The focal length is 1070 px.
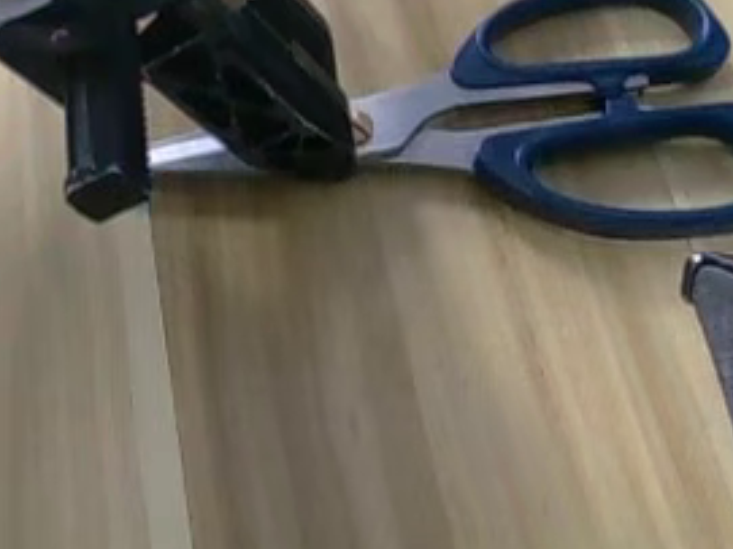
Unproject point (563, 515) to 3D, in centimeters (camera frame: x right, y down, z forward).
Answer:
(4.3, 5.3, 24.8)

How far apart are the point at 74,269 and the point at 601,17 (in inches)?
6.38

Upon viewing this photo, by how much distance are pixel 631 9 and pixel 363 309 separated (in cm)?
12.1

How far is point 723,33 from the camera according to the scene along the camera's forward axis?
11.70 inches

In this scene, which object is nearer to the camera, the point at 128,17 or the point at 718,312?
the point at 718,312

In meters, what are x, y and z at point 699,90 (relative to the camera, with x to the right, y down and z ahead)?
(0.089, -0.050, 0.300)

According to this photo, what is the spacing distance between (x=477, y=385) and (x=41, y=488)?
10.3 cm

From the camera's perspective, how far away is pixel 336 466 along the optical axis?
0.808ft

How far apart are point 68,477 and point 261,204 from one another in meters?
0.083

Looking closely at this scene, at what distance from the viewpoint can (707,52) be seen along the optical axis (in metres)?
0.294

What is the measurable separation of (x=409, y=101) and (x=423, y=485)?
0.327 feet

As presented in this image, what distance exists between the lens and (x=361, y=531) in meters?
0.241

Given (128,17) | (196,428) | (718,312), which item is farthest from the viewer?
(196,428)

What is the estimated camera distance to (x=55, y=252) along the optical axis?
0.261 m

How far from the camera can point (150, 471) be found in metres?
0.241

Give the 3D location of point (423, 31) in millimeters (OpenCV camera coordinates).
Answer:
(15, -68, 298)

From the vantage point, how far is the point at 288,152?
0.251m

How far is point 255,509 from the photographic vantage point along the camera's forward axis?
24.0cm

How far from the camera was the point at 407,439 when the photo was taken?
0.251 meters

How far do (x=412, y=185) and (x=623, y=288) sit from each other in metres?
0.057

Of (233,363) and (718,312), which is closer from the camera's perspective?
(718,312)

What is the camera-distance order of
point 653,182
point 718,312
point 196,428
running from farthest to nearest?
point 653,182 > point 196,428 > point 718,312
